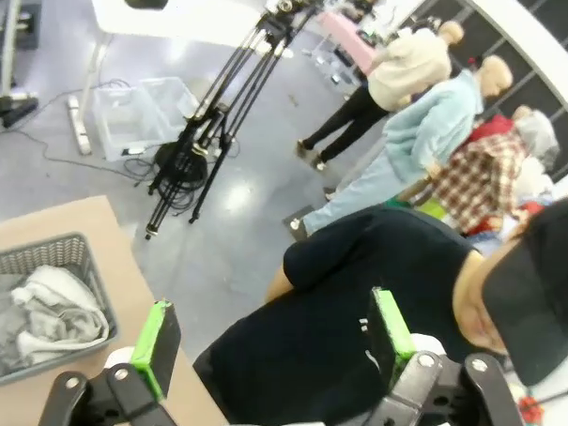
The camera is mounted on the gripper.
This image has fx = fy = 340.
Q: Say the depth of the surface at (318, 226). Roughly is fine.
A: 219 cm
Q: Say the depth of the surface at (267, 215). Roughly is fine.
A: 232 cm
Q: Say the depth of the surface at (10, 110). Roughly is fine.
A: 151 cm
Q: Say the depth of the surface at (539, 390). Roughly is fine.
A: 177 cm
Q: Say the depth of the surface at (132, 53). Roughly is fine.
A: 247 cm
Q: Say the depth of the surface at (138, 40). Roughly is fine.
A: 261 cm
